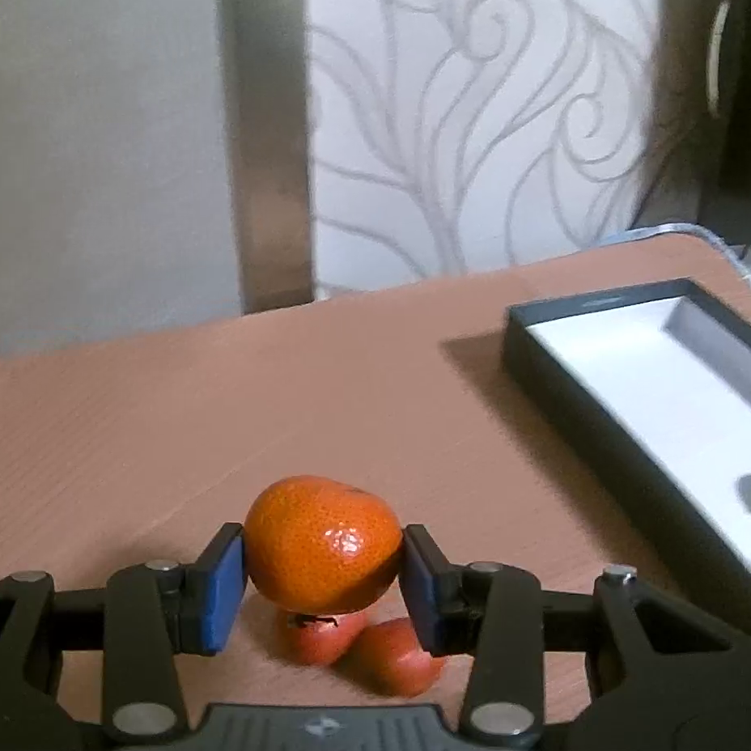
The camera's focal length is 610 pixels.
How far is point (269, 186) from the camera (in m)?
0.423
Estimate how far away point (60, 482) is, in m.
0.296
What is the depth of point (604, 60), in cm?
50.0
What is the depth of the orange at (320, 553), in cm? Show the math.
True span: about 3.2 cm
Opposite edges: (315, 615), (328, 479)
Span in pixels = sqrt((328 - 315)^2 + (615 - 479)^2) = 137 px
Distance = focal length * true span / span in pixels = 610 * 3.2 / 137 = 14.2 cm
